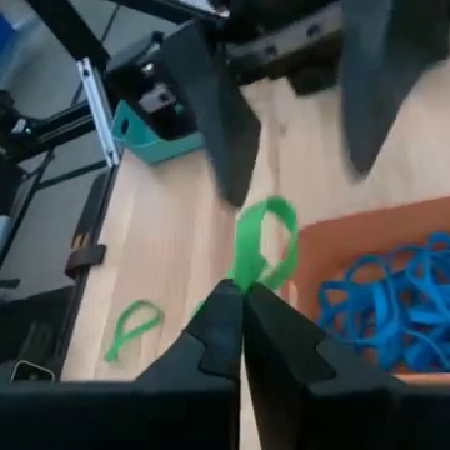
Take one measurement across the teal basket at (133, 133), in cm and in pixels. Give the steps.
Real span ≈ 10.4 cm
Edge pixels: (112, 122), (185, 153)
Span in pixels = √((185 - 112)² + (153 - 122)²) = 79 px
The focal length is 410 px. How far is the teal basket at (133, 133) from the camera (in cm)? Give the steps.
Distance from the camera = focal length × real span / span in pixels = 410 × 10.4 / 79 = 54.0 cm
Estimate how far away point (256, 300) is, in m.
0.091
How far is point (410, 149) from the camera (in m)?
0.348
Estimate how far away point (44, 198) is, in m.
2.329
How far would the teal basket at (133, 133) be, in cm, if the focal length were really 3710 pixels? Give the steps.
Distance from the camera = focal length × real span / span in pixels = 3710 × 10.4 / 79 = 488.4 cm
